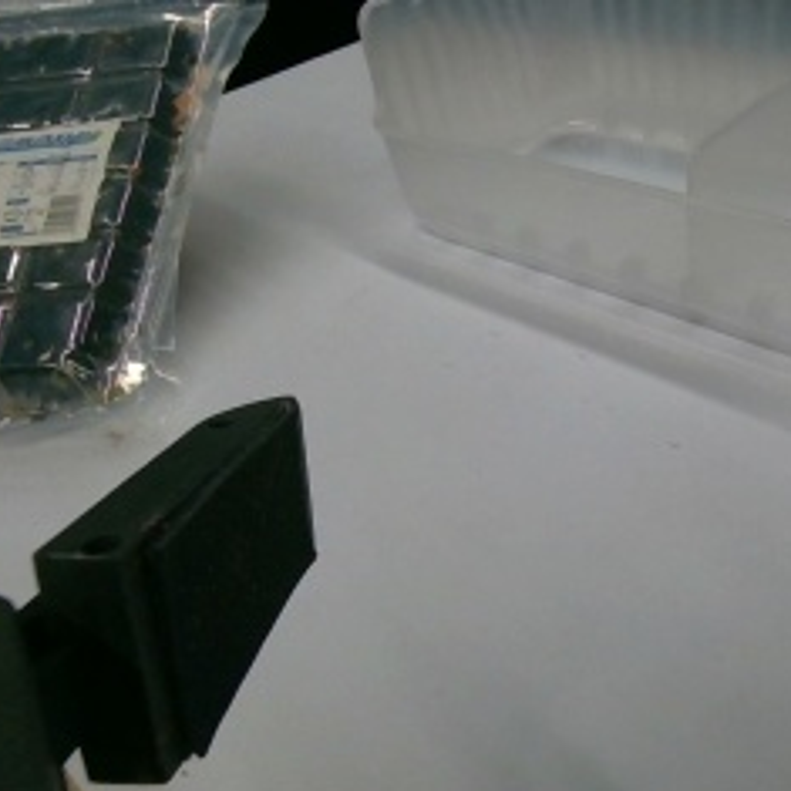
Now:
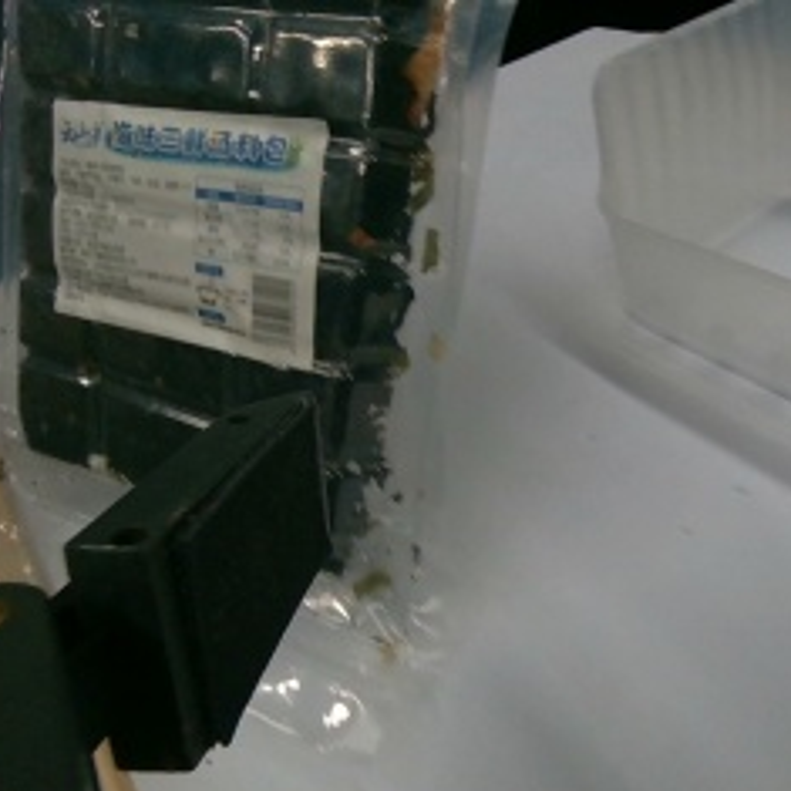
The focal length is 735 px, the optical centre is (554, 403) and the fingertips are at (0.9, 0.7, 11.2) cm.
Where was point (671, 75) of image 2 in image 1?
[433, 26]
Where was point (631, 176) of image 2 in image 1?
[405, 106]
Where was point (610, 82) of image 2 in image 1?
[376, 25]
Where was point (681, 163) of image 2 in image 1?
[452, 94]
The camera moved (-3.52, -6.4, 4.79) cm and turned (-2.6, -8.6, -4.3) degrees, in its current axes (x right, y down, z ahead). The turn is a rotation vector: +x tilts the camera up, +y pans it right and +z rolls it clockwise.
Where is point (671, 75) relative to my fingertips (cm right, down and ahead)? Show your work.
Match in image 1: (433, 26)
Lens distortion: small
Without the rotation = (433, 26) rotated by (2.6, 8.6, 4.3) degrees = (573, -17)
Disparity in x = 573 - 671 = -98 px
Pixels from centre = 573 - 554 = 19 px
Depth = (focal length × move right - pixels from centre × move ahead) / disparity = (735 × (-3.52) - 19 × 4.79) / (-98) = (-2587.2 - 91.01) / (-98) = -2678.21 / (-98) = 27.3 cm
Right of the camera = (x - centre x) × depth / focal length = (671 - 554) × 27.3 / 735 = 4.3 cm
Down from the camera = (y - centre y) × depth / focal length = (75 - 403) × 27.3 / 735 = -12.2 cm
From the fingertips = (right, down, depth) - fingertips = (4.3, -12.2, 27.3) - (0.9, 0.7, 11.2) = (3.4, -12.9, 16.1) cm
If I closed now, would that point be between the fingertips? no
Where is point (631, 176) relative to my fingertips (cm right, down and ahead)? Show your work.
Match in image 1: (405, 106)
Lens distortion: small
Without the rotation = (405, 106) rotated by (2.6, 8.6, 4.3) degrees = (539, 65)
Disparity in y = 65 - 176 = -111 px
Pixels from centre = 65 - 403 = -338 px
Depth = (focal length × move down - pixels from centre × move ahead) / disparity = (735 × (-6.4) - (-338) × 4.79) / (-111) = (-4704 - (-1619.02)) / (-111) = -3084.98 / (-111) = 27.8 cm
Right of the camera = (x - centre x) × depth / focal length = (631 - 554) × 27.8 / 735 = 2.9 cm
Down from the camera = (y - centre y) × depth / focal length = (176 - 403) × 27.8 / 735 = -8.6 cm
From the fingertips = (right, down, depth) - fingertips = (2.9, -8.6, 27.8) - (0.9, 0.7, 11.2) = (2.0, -9.3, 16.6) cm
If I closed now, would that point be between the fingertips? no
